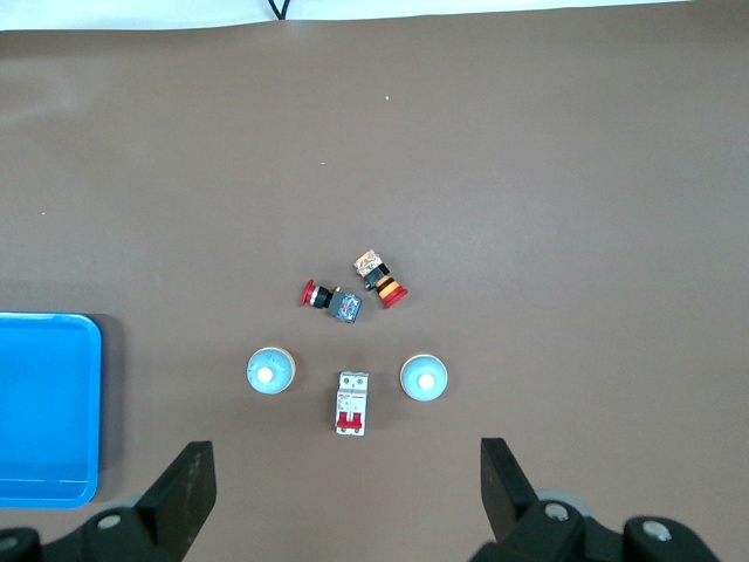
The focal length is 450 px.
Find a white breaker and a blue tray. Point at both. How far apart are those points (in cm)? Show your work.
White breaker: at (352, 383), depth ≈ 58.7 cm
Blue tray: at (50, 351), depth ≈ 63.2 cm
Offset in the image plane ≈ 42.9 cm
Depth offset = 63.2 - 58.7 = 4.5 cm
Straight-line distance = √(offset in the image plane² + depth offset²) = √(42.9² + 4.5²) = 43.1 cm
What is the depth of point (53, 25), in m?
0.642
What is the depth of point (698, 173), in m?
0.621
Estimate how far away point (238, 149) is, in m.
0.635
